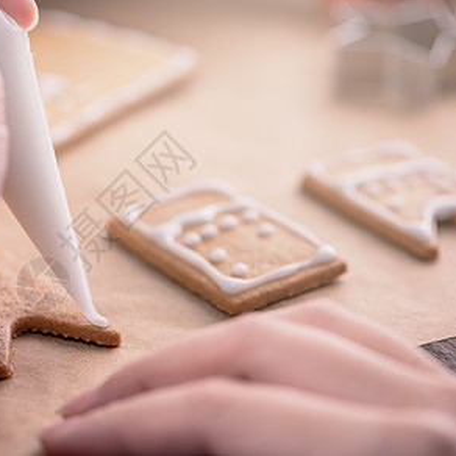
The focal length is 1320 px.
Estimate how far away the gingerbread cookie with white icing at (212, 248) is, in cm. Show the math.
Endpoints: (108, 228), (347, 268)
True size: about 8.7 cm
Size in pixels = sqrt((347 - 108)^2 + (268 - 228)^2) = 242 px
Distance from the camera = focal length * true size / size in pixels = 1320 * 8.7 / 242 = 47.5 cm
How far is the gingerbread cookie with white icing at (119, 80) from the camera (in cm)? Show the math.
Endpoints: (33, 59), (198, 59)
True size: about 7.7 cm
Size in pixels = 198 - 33 = 165 px
Distance from the camera = focal length * true size / size in pixels = 1320 * 7.7 / 165 = 61.6 cm
